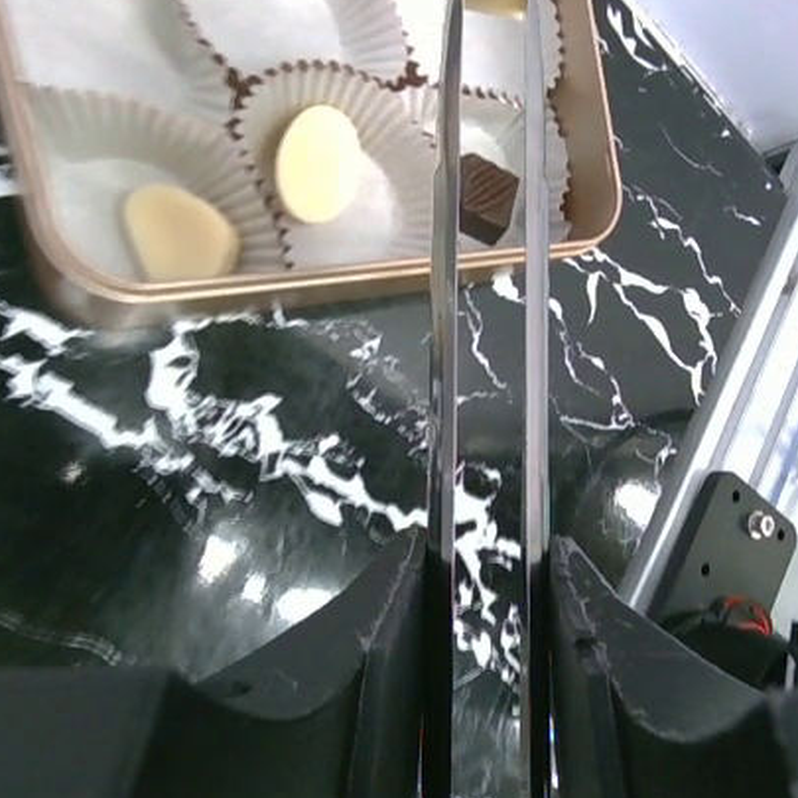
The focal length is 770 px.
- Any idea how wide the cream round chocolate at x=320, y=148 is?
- Approx. 3 cm
